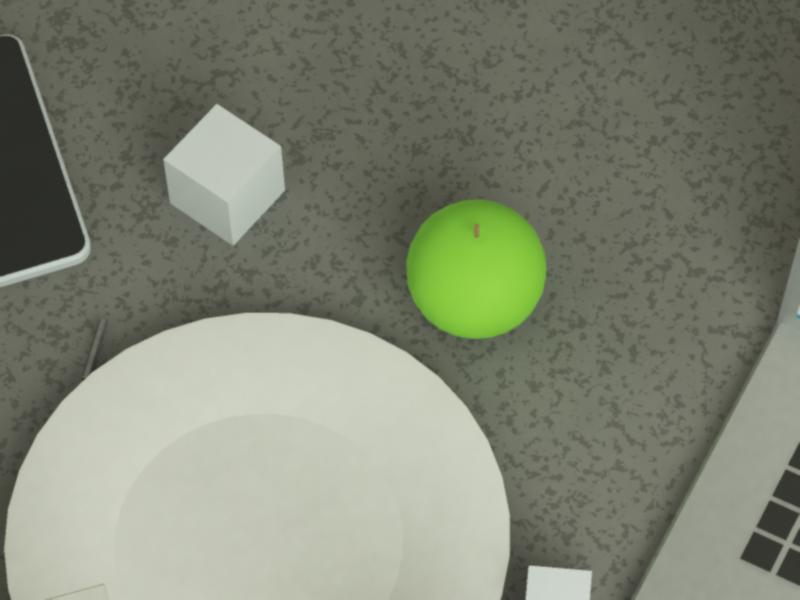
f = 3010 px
1. Say the depth of the cube near (224, 174). Report lengths in m. No need to be exact.
1.5
2. Say the depth of the point at (300, 493). Report lengths in m. No need to be exact.
1.5
3. Say the depth of the point at (354, 270). Report lengths in m. No need to be exact.
1.6
4. Say the depth of the point at (799, 253). Report lengths in m. No need to be exact.
1.5
